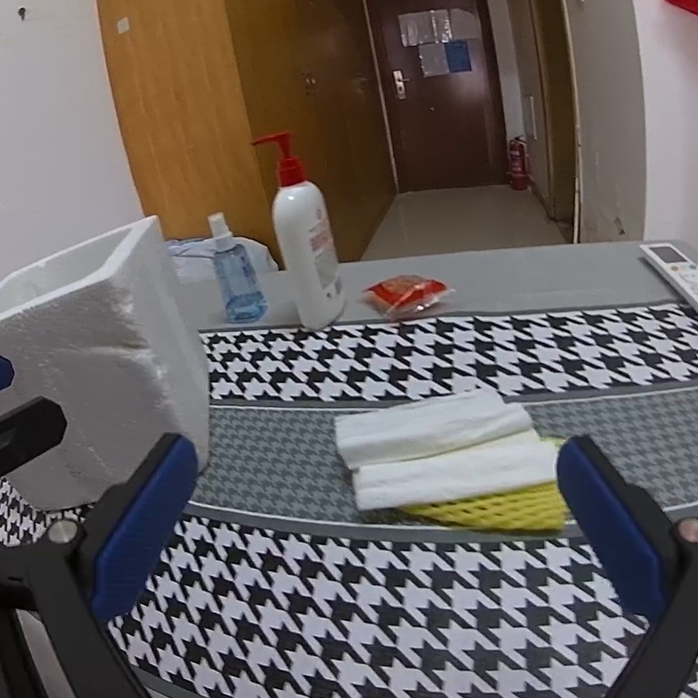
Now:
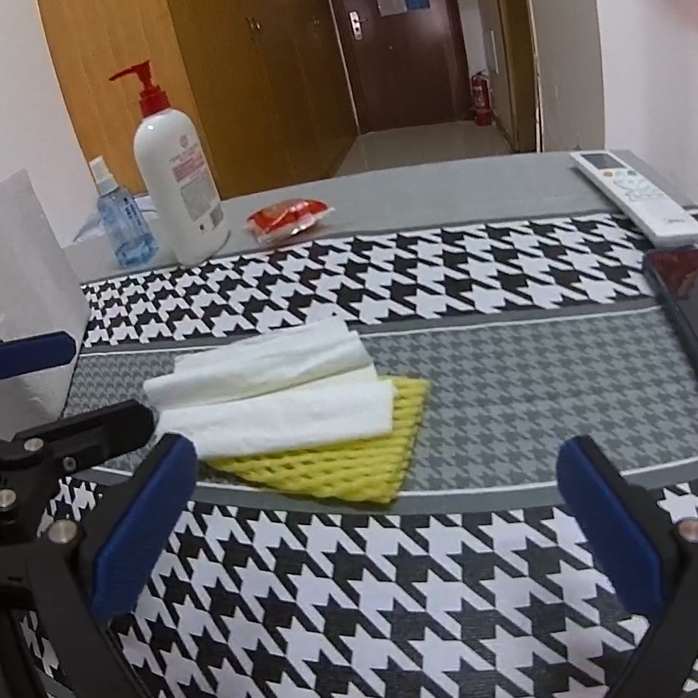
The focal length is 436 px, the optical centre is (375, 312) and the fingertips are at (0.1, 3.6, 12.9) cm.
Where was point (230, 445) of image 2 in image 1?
[432, 493]
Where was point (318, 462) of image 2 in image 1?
[506, 503]
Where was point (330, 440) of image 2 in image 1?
[516, 486]
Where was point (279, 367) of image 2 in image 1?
[463, 430]
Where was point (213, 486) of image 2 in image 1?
[406, 528]
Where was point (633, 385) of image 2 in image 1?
out of view
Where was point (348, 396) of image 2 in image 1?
[523, 452]
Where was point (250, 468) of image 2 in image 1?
[447, 511]
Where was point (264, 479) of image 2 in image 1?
[459, 519]
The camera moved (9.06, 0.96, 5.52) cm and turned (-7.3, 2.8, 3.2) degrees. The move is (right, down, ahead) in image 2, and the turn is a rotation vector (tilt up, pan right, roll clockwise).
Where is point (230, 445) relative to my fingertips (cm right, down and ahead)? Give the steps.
Match in image 1: (432, 493)
Lens distortion: too large to triangulate
Depth ≈ 18.2 cm
Right of the camera ≈ -6.5 cm
Down from the camera ≈ 6.0 cm
From the fingertips = (right, down, depth) - fingertips = (-6.5, 6.0, 18.2) - (0.1, 3.6, 12.9) = (-6.6, 2.4, 5.3) cm
Between the fingers? no
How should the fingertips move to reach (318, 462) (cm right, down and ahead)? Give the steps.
Match in image 1: (506, 503)
Lens distortion: too large to triangulate
Depth ≈ 17.8 cm
Right of the camera ≈ -2.4 cm
Down from the camera ≈ 6.4 cm
From the fingertips = (right, down, depth) - fingertips = (-2.4, 6.4, 17.8) - (0.1, 3.6, 12.9) = (-2.5, 2.8, 4.9) cm
Between the fingers? no
